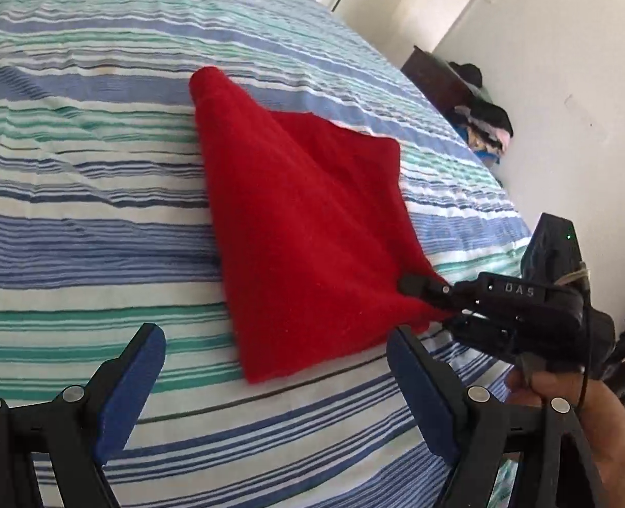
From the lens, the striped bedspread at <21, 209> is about 0.136 metres away.
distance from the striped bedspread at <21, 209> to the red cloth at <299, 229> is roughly 0.185 metres
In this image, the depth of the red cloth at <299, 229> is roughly 0.201 metres.
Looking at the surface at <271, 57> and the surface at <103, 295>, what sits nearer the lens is the surface at <103, 295>.
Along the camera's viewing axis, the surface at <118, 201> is 0.178 metres out.
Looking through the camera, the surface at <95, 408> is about 0.059 metres away.
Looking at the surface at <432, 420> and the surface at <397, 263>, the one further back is the surface at <397, 263>.
